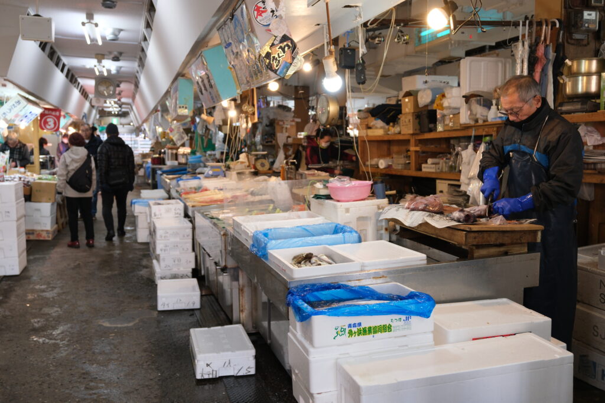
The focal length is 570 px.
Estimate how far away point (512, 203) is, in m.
2.974
